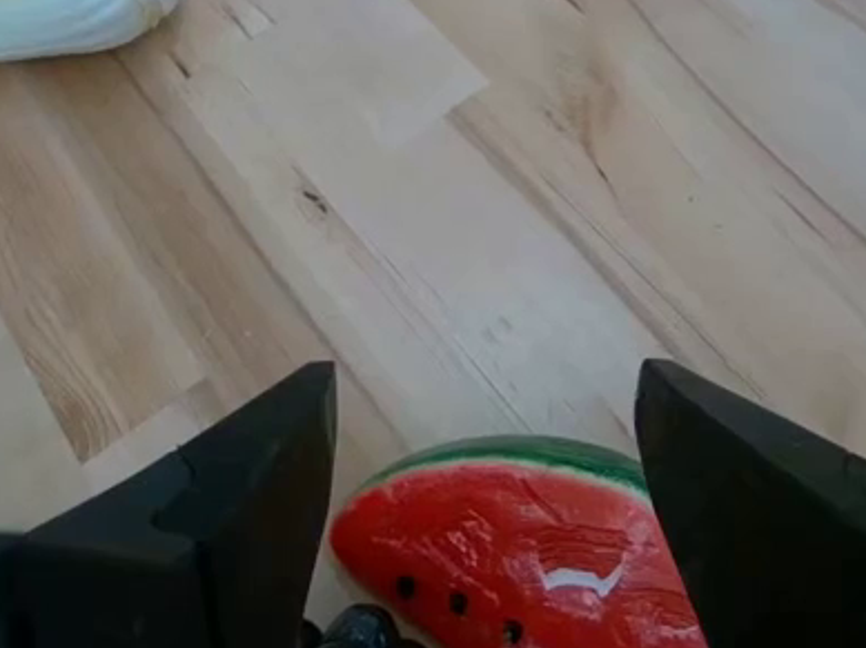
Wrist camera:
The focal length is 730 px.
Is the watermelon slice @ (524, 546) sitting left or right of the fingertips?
right
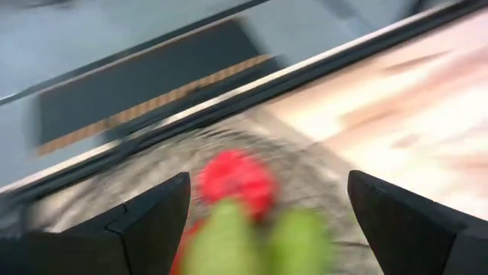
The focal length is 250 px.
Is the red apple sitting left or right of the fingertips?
left
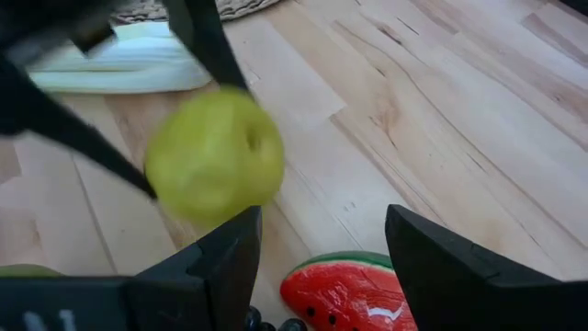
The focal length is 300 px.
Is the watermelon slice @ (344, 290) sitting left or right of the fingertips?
right
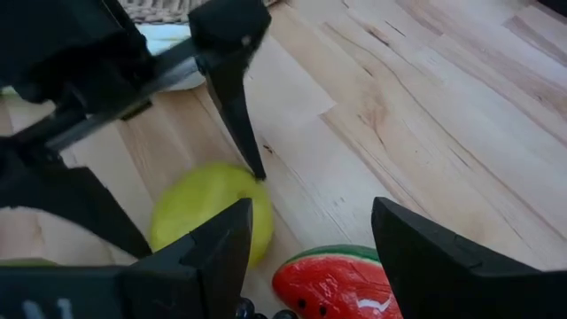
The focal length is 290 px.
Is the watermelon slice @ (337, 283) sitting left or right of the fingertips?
right
